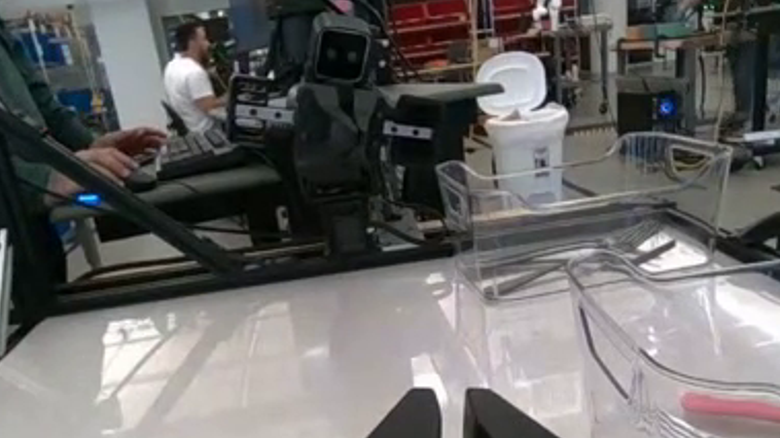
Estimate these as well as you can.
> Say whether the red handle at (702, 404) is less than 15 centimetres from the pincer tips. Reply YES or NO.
NO
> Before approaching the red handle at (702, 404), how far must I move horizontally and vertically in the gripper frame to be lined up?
right by 17.4 centimetres, down by 13.7 centimetres
